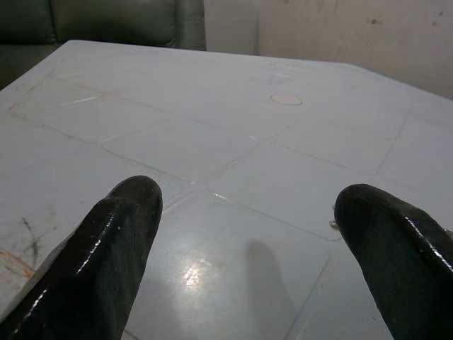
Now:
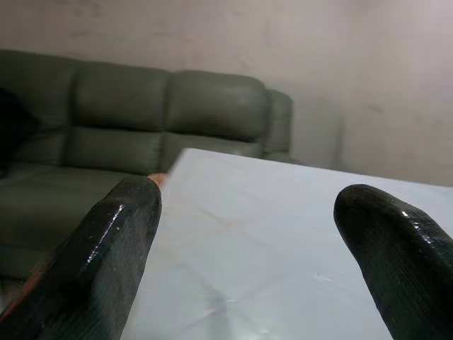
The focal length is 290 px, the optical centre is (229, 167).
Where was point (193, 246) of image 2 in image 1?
[62, 112]
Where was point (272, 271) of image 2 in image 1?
[151, 123]
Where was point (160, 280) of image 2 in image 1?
[11, 139]
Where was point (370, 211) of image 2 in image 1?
on the gripper
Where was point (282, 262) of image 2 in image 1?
[164, 116]
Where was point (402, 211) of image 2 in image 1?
on the gripper
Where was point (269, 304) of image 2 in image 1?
[141, 144]
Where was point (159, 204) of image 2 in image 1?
on the gripper
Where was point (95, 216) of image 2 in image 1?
on the gripper
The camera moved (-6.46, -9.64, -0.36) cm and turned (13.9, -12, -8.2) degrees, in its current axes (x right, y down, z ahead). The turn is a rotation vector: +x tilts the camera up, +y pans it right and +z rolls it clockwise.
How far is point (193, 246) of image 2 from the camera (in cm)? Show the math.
Same point in image 1: (62, 112)
Lens distortion: small
With the camera's turn undone = (62, 112) rotated by (-13.9, 12, 8.2) degrees = (141, 168)
Parallax in y = 168 - 246 = -78 px
Pixels from centre = 168 - 167 = 1 px
Depth = (focal length * move down - pixels from centre * move ahead) / parallax = (290 * (-9.64) - 1 * (-0.36)) / (-78) = (-2795.6 - (-0.36)) / (-78) = -2795.24 / (-78) = 35.8 cm
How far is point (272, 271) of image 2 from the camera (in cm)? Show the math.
Same point in image 1: (151, 123)
Lens distortion: small
With the camera's turn undone = (151, 123) rotated by (-13.9, 12, 8.2) degrees = (216, 188)
Parallax in y = 188 - 271 = -83 px
Pixels from centre = 188 - 167 = 21 px
Depth = (focal length * move down - pixels from centre * move ahead) / parallax = (290 * (-9.64) - 21 * (-0.36)) / (-83) = (-2795.6 - (-7.56)) / (-83) = -2788.04 / (-83) = 33.6 cm
